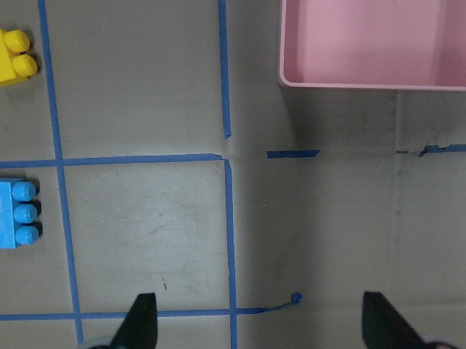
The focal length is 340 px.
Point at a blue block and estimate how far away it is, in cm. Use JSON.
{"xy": [18, 214], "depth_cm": 46.9}
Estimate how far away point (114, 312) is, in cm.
52.2
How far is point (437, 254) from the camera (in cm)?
50.5
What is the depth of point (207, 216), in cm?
49.7
